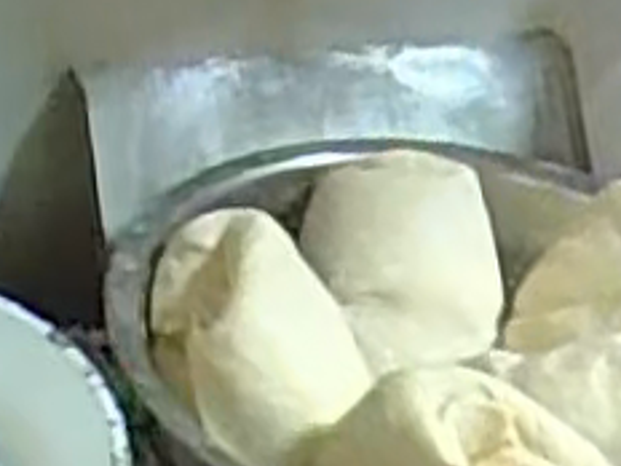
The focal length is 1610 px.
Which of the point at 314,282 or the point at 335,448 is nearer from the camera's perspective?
the point at 335,448

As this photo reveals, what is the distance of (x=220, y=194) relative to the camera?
0.911 meters

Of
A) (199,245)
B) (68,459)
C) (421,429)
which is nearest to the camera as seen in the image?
(68,459)

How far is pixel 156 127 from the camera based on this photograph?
966mm

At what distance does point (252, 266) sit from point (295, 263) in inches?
1.64

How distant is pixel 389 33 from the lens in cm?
100.7

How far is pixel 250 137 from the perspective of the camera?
1009 mm

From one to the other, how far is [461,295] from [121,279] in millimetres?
216

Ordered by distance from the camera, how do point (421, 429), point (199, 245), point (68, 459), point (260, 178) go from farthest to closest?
point (260, 178) → point (199, 245) → point (421, 429) → point (68, 459)

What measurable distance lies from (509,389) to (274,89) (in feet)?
0.976

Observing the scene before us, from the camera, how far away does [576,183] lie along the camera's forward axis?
104.5cm

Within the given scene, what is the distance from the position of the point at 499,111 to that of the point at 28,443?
59.2 cm

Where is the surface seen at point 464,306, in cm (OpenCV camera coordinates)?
(8.9, 4.3, 95.9)

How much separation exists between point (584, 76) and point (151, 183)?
1.007 feet

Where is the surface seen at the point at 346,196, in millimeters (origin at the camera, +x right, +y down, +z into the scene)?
(20, -21, 933)

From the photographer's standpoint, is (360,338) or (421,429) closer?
(421,429)

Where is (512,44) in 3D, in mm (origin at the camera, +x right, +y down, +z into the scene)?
(128, -120, 1059)

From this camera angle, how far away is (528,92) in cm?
110.6

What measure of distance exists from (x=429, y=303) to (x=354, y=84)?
0.162m

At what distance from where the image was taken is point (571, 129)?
1.139 meters

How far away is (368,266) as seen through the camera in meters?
0.935

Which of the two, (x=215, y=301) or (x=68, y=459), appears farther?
(x=215, y=301)

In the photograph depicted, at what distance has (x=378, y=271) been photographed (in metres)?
0.939
